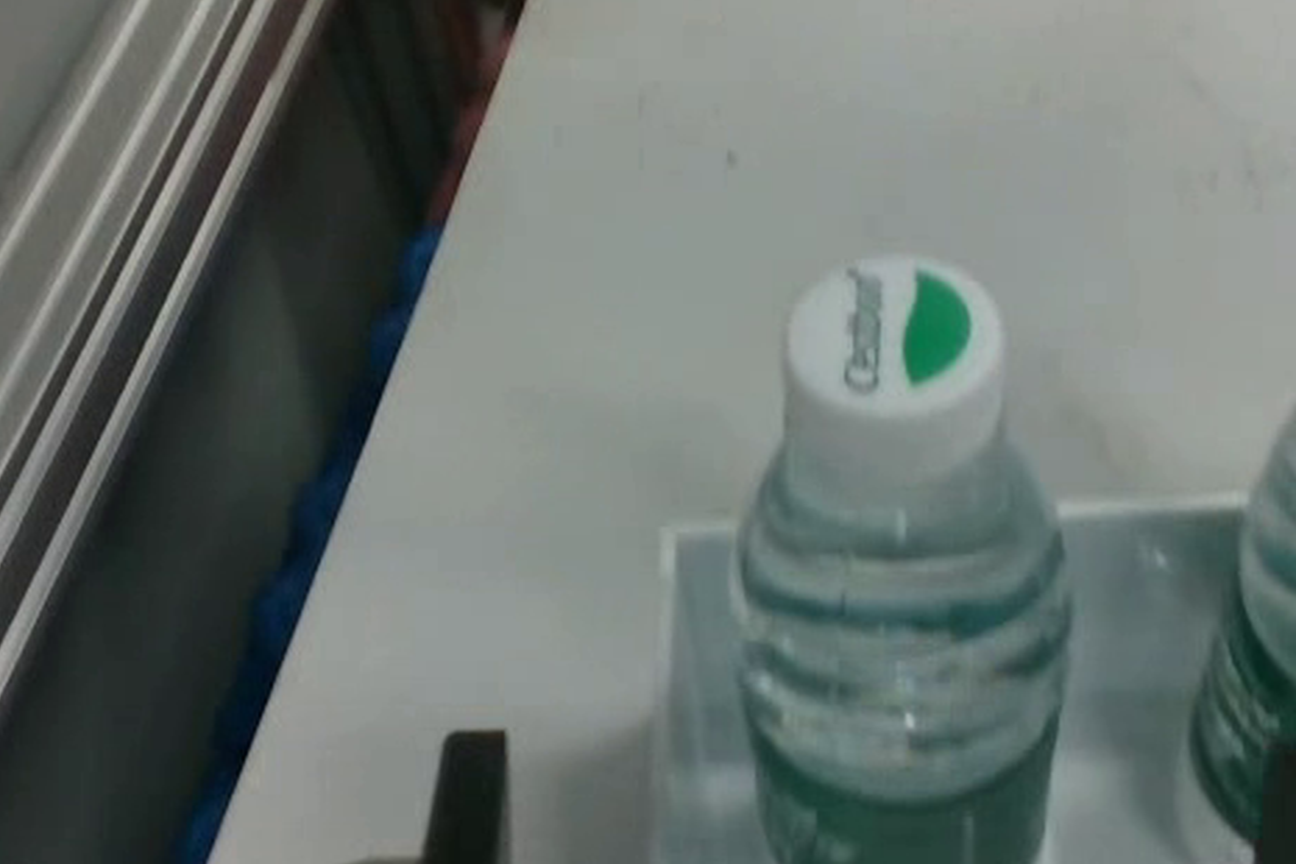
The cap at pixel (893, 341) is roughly 3.3cm across.
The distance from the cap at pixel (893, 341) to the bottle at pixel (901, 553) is 3.7cm.
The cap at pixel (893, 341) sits 26.5cm from the camera.
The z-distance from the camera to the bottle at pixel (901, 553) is 27.9cm.
